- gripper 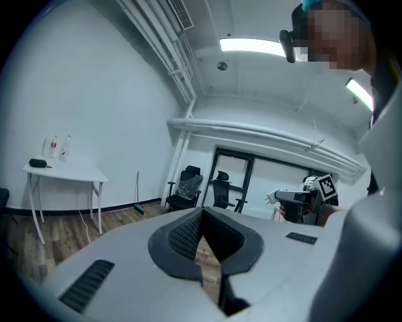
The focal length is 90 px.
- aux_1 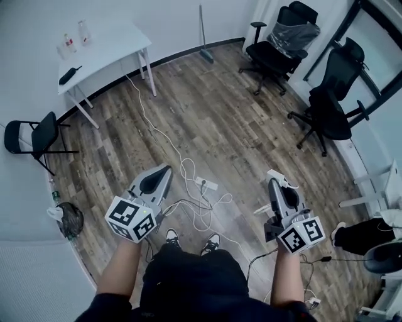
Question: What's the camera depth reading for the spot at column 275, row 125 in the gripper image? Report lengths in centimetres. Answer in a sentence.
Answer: The spot at column 275, row 125 in the gripper image is at a depth of 185 cm.

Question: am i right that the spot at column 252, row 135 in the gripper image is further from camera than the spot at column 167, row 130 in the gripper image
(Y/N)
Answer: N

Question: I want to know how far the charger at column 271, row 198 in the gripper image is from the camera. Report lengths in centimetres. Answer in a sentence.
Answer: Relative to the camera, the charger at column 271, row 198 in the gripper image sits at a depth of 24 cm.

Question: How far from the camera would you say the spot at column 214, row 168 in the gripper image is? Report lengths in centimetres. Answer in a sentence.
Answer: Along the camera's viewing axis, the spot at column 214, row 168 in the gripper image is 251 cm out.

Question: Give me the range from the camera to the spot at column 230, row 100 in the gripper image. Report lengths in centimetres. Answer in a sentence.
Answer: The depth at the spot at column 230, row 100 in the gripper image is 226 cm.

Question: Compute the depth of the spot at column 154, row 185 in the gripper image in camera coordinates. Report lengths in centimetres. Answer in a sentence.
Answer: The depth at the spot at column 154, row 185 in the gripper image is 223 cm.

